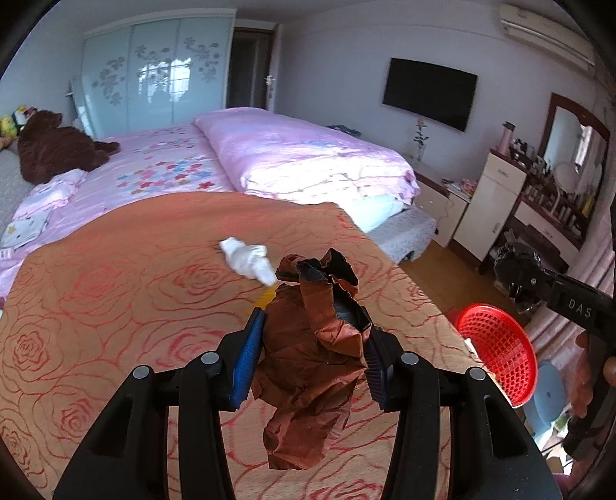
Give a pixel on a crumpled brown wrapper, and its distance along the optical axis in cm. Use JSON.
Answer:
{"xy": [308, 354], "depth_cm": 9.2}

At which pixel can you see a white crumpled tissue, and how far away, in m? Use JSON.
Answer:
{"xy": [248, 260], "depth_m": 0.246}

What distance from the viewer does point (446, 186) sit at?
1388 millimetres

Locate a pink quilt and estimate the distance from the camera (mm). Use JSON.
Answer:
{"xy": [308, 154], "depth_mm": 750}

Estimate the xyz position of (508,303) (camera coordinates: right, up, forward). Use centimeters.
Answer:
(131.9, -31.3, 112.6)

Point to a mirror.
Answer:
(566, 175)

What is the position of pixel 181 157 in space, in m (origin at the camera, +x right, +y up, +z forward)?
(-0.606, 0.472, 0.950)

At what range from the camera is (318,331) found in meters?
0.088

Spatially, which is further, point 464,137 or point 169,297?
point 464,137

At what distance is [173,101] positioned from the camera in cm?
240.6

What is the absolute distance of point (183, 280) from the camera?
0.236m

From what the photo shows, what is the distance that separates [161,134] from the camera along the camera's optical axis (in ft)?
4.752

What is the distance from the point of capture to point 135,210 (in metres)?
0.346

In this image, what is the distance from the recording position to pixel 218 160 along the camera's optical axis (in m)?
0.924

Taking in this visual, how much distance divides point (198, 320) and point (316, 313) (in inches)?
6.22

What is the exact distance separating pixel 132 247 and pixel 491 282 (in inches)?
72.24

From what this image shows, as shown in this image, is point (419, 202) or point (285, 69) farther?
point (285, 69)

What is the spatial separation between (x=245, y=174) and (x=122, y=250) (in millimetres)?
451

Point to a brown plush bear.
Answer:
(50, 150)

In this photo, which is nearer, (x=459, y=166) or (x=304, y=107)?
(x=459, y=166)

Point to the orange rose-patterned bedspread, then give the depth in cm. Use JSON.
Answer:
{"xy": [116, 308], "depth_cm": 18.5}

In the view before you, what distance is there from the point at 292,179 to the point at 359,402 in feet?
2.080

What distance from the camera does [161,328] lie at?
0.610 ft
